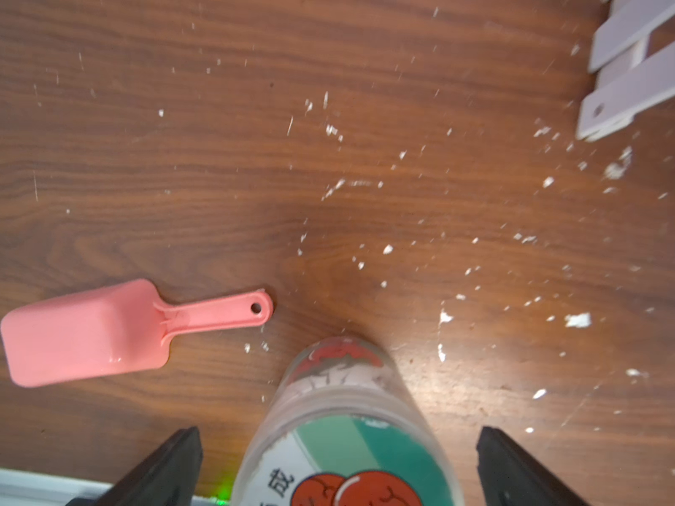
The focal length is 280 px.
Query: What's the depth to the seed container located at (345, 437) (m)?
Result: about 0.086 meters
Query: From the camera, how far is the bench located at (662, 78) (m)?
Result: about 0.135 meters
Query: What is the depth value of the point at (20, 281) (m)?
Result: about 0.174 meters
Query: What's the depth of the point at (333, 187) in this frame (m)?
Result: about 0.177 meters
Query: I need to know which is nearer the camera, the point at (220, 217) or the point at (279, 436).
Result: the point at (279, 436)
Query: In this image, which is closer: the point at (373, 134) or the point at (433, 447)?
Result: the point at (433, 447)
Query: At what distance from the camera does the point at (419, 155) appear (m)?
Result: about 0.178 meters
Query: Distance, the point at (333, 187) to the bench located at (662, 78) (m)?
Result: about 0.155 meters
